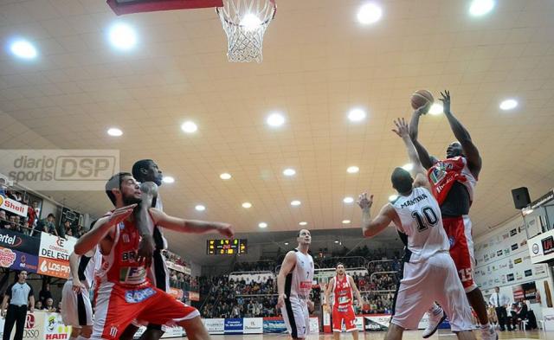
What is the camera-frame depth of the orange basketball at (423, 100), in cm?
475.0
